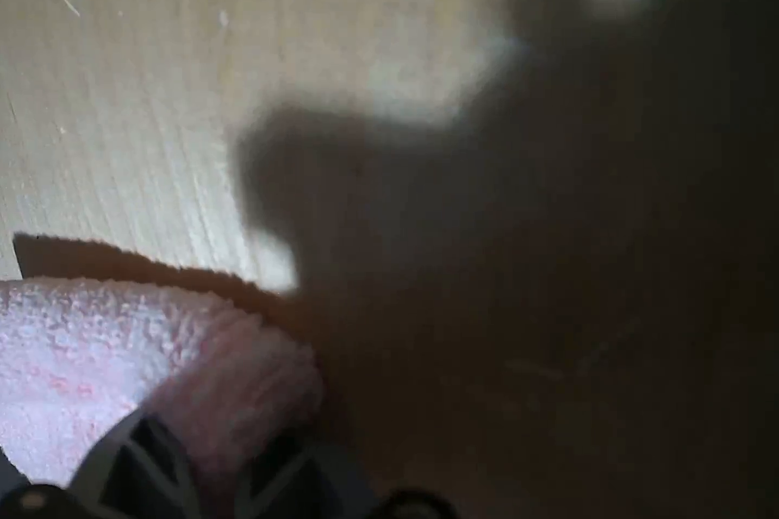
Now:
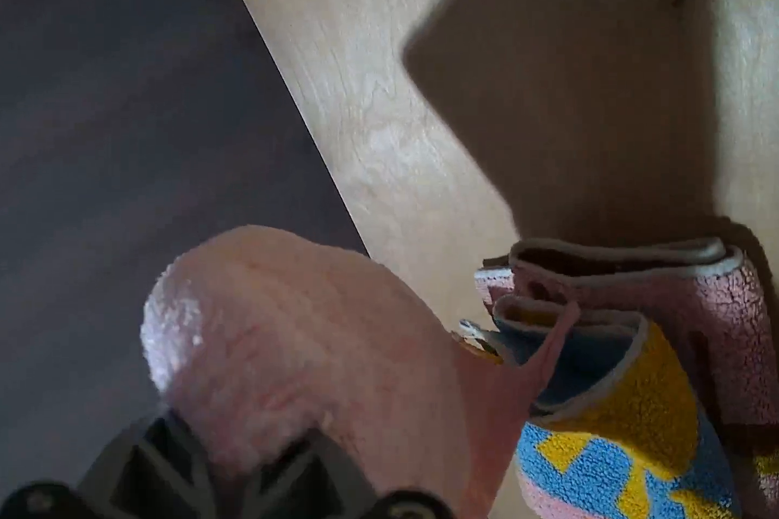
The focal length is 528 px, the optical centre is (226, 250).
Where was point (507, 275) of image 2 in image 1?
out of view
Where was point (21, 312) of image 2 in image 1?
out of view
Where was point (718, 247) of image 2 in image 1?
out of view
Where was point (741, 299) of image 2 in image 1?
out of view
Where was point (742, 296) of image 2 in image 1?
out of view
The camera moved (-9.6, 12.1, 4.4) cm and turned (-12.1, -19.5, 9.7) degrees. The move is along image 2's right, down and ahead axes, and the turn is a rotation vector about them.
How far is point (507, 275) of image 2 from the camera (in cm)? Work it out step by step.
In image 1: out of view, so can't triangulate
Depth by eye: about 27.9 cm
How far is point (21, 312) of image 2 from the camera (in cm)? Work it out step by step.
In image 1: out of view, so can't triangulate
Depth by eye: about 86.7 cm
